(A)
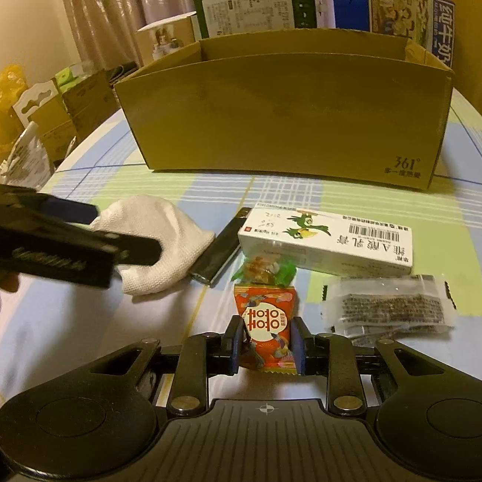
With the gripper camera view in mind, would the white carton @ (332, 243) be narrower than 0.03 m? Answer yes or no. no
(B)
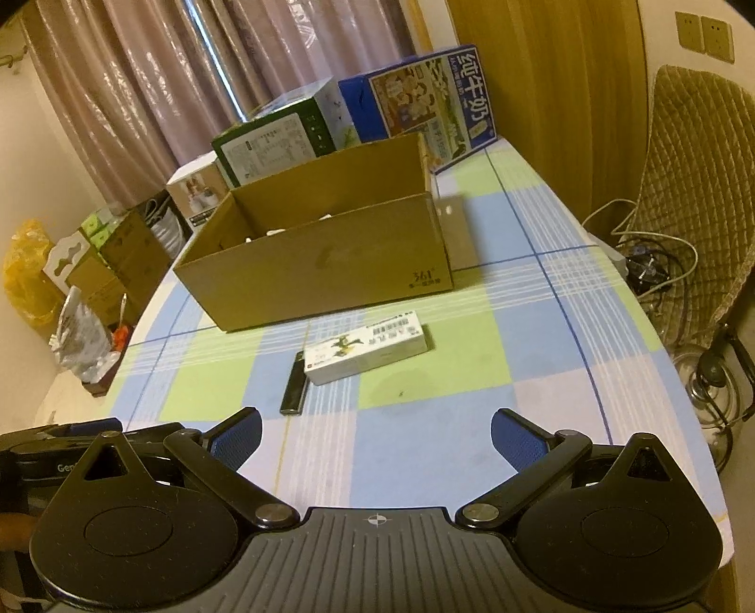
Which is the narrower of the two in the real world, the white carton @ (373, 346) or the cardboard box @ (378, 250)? white carton
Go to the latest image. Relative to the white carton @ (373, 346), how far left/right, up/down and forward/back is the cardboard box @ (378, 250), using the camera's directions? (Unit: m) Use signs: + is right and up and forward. 0.005, 0.100, 0.017
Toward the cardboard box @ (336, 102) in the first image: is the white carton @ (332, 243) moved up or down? up
